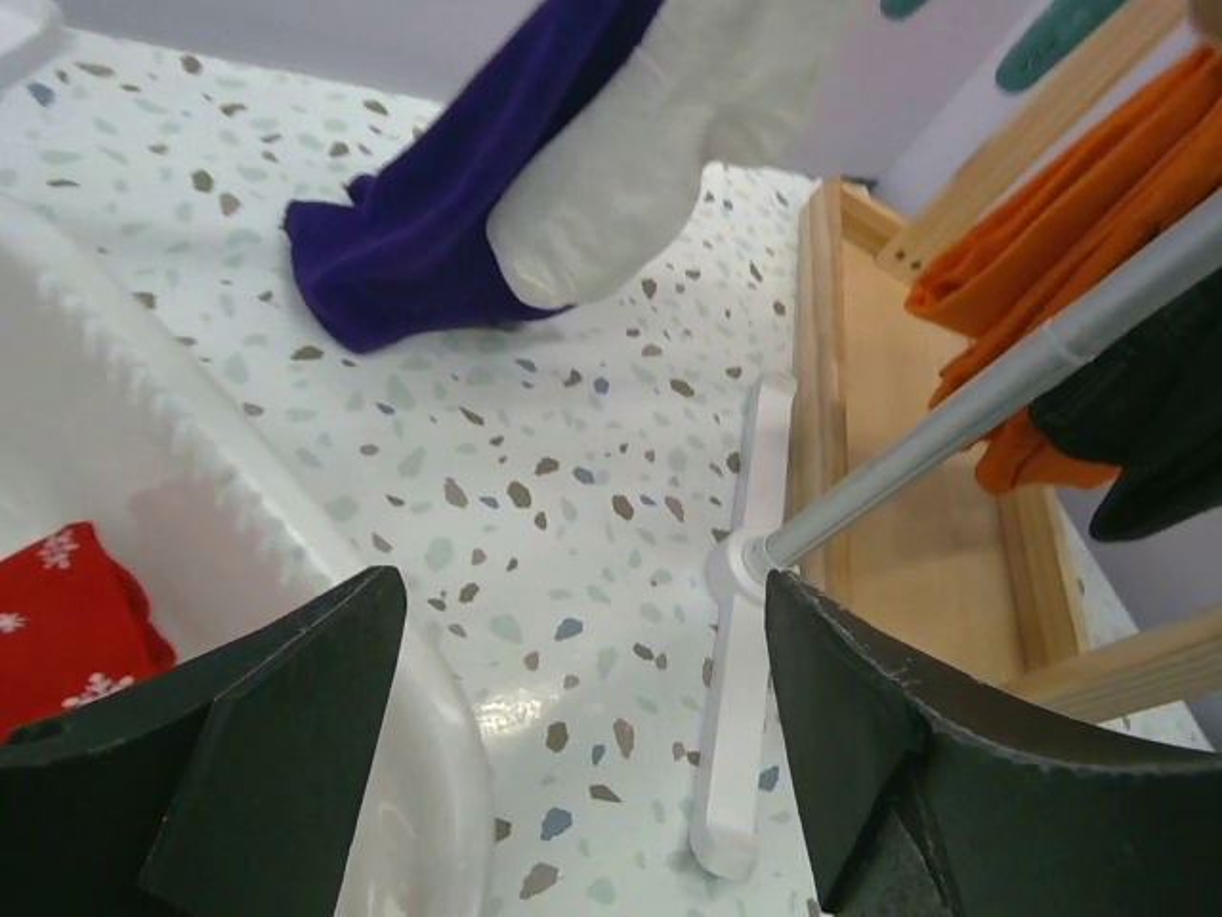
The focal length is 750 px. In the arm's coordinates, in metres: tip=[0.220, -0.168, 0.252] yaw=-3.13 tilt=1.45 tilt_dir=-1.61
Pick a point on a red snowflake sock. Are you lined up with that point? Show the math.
Red snowflake sock: at (67, 621)
Going straight down, the gripper lands at: (457, 722)
Error right in the picture ≈ -0.135 m
Error up in the picture ≈ 0.048 m
Picture right, in the arm's axes = (cos(yaw), sin(yaw)) = (cos(-3.13), sin(-3.13)) = (-1.000, -0.012)
Picture up, in the arm's axes = (-sin(yaw), cos(yaw)) = (0.012, -1.000)
Move = error right × picture right + error up × picture up = -0.135 × (-1.000, -0.012) + 0.048 × (0.012, -1.000) = (0.136, -0.046) m
Goal = tip + move = (0.220, -0.168) + (0.136, -0.046) = (0.356, -0.214) m
Distance to move = √(0.136² + (-0.046)²) = 0.144 m
Lined up (within 0.02 m)? 0.144 ≥ 0.02, so no
